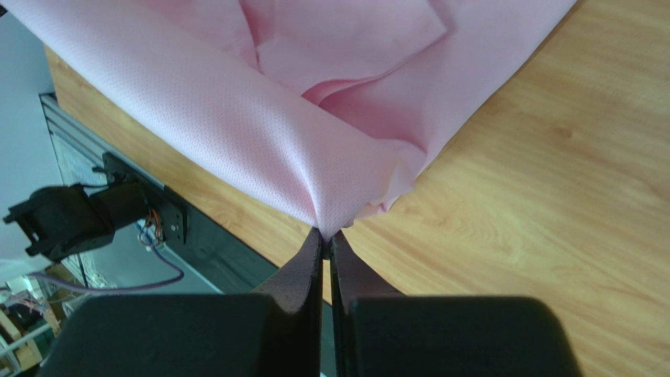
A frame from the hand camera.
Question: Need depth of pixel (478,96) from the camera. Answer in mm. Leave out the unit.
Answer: 210

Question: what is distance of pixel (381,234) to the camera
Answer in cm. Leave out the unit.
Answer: 30.0

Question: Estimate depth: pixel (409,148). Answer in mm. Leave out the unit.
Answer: 240

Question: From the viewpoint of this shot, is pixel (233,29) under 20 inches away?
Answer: Yes.

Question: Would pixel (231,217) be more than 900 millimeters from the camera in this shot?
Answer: No.

